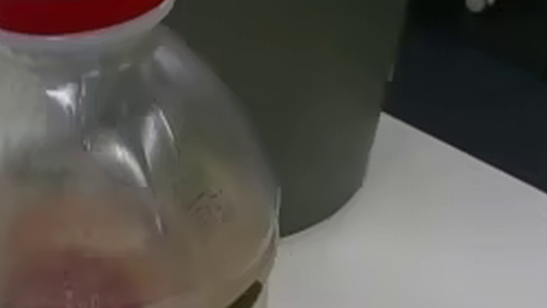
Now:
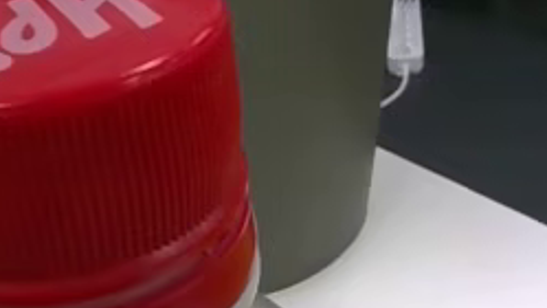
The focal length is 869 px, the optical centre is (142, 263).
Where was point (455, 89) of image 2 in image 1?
[423, 104]
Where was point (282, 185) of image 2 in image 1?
[289, 123]
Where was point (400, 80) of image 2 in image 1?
hidden
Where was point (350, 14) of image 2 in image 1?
out of view
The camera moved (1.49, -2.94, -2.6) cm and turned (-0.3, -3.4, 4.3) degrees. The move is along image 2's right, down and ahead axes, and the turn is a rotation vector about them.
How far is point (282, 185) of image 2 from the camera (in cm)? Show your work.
In image 1: (289, 123)
Lens distortion: small
Without the rotation = (289, 123) rotated by (0.3, 3.4, -4.3) degrees = (331, 104)
Disparity in y = 104 - 185 = -81 px
Pixels from centre = 104 - 263 = -159 px
Depth = (focal length · move down - pixels from centre · move ahead) / disparity = (869 · (-2.94) - (-159) · (-2.6)) / (-81) = (-2554.86 - 413.4) / (-81) = -2968.26 / (-81) = 36.6 cm
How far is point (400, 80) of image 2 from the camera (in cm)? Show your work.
In image 1: hidden, so can't triangulate
Depth ≈ 188.7 cm
